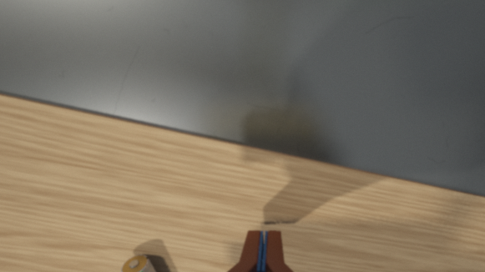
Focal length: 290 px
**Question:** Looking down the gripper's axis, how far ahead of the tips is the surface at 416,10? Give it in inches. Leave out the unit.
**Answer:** 0.6

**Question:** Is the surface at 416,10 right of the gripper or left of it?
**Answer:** right

